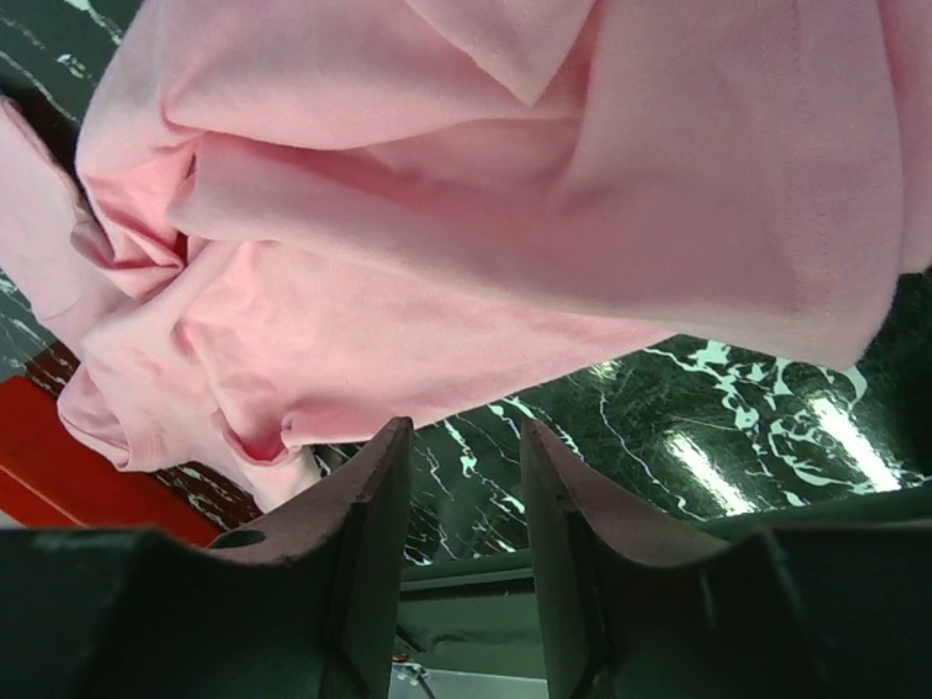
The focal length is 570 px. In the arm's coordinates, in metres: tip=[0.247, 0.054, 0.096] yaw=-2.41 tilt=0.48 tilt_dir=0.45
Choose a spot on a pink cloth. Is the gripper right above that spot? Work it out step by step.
Pink cloth: pixel (376, 210)
Where the gripper would land: (574, 260)
Error right in the picture ≈ -0.055 m
Error up in the picture ≈ 0.027 m
Picture right, in the arm's axes = (cos(yaw), sin(yaw)) = (cos(-2.41), sin(-2.41)) = (-0.744, -0.668)
Picture up, in the arm's axes = (-sin(yaw), cos(yaw)) = (0.668, -0.744)
Move = error right × picture right + error up × picture up = -0.055 × (-0.744, -0.668) + 0.027 × (0.668, -0.744) = (0.059, 0.017) m
Goal = tip + move = (0.247, 0.054) + (0.059, 0.017) = (0.306, 0.071) m
Distance to move = √(0.059² + 0.017²) = 0.061 m
Lined up (within 0.02 m)? 0.061 ≥ 0.02, so no
